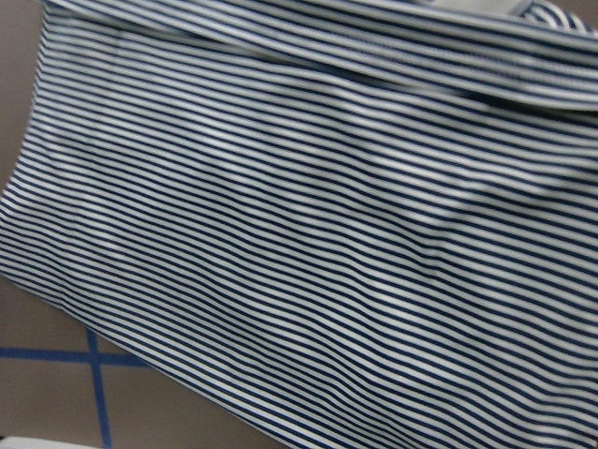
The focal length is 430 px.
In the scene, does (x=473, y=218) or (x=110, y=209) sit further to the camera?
(x=110, y=209)

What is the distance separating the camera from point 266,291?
0.361 m

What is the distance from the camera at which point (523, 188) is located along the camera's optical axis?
0.929 feet

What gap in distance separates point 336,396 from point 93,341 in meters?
0.285

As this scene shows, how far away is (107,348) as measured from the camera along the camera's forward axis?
476 millimetres

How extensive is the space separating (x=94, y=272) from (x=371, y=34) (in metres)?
0.329

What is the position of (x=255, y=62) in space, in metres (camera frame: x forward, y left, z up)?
(0.335, 0.034, 0.126)

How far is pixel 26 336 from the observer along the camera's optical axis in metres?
0.505

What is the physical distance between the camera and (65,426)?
50.4cm

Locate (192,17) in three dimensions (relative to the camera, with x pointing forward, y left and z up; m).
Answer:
(0.343, 0.084, 0.164)

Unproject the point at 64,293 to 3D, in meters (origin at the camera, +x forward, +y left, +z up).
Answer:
(0.445, 0.241, -0.071)

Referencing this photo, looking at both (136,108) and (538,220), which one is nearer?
(538,220)

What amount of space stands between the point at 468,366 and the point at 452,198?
123mm

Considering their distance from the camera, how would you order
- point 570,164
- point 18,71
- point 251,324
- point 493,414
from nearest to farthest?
1. point 570,164
2. point 493,414
3. point 251,324
4. point 18,71

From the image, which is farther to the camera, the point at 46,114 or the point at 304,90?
the point at 46,114

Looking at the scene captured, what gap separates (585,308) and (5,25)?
562mm

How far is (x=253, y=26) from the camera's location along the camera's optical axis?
326 mm

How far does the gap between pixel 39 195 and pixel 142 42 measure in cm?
18.7

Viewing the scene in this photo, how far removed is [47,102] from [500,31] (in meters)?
0.396

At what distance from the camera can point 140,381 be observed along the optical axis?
0.469 meters

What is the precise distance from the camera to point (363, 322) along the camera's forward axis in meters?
0.335

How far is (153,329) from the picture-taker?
0.414m

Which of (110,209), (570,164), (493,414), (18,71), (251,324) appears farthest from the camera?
(18,71)
